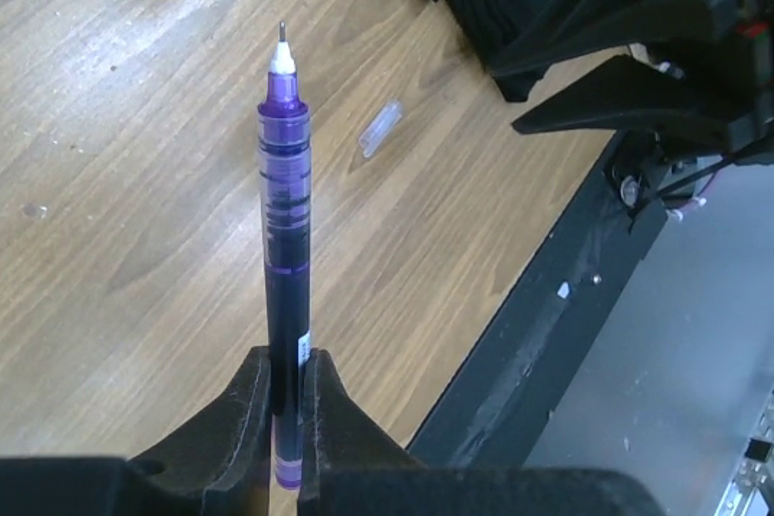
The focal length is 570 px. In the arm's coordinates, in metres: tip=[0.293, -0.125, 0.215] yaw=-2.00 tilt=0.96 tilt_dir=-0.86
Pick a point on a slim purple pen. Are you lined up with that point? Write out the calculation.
Slim purple pen: pixel (286, 167)
Spot straight below the gripper: (127, 315)
Error right in the picture ≈ -0.023 m (measured in the arm's xy plane; from this camera angle, the point appears right of the landing spot)
Error up in the picture ≈ 0.042 m
Picture right, in the arm's axes = (cos(yaw), sin(yaw)) = (cos(-2.00), sin(-2.00)) = (-0.416, -0.909)
Picture up, in the arm's axes = (-sin(yaw), cos(yaw)) = (0.909, -0.416)
Move = error right * picture right + error up * picture up = -0.023 * (-0.416, -0.909) + 0.042 * (0.909, -0.416) = (0.048, 0.003) m
New position = tip + move = (0.293, -0.125) + (0.048, 0.003) = (0.341, -0.122) m
Length of the move = sqrt(0.048^2 + 0.003^2) = 0.048 m
Lined up (within 0.02 m)? 0.048 >= 0.02, so no
